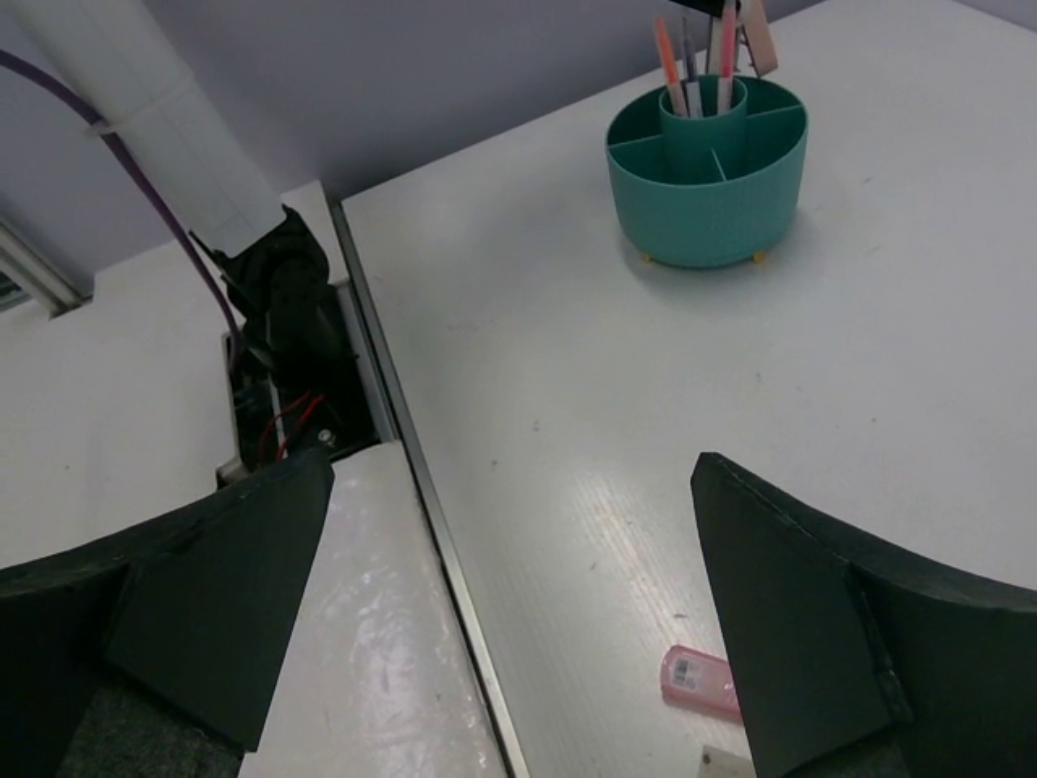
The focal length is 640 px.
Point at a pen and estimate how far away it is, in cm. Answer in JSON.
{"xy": [692, 93], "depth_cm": 47.5}
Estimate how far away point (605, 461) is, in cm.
43.1
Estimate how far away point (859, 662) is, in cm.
7.3
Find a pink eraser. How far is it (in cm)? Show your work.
Pixel: (697, 679)
Edges: (697, 706), (710, 656)
Apparent size = sqrt((710 - 697)^2 + (706 - 656)^2) = 52 px
Real size ≈ 2.5 cm
Depth = focal length * real size / apparent size = 640 * 2.5 / 52 = 30.8 cm
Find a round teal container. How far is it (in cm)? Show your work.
Pixel: (704, 187)
Edges: (610, 171), (801, 171)
Apparent size = 801 - 610 = 191 px
Real size ≈ 13.8 cm
Depth = focal length * real size / apparent size = 640 * 13.8 / 191 = 46.2 cm
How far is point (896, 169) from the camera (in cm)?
54.3
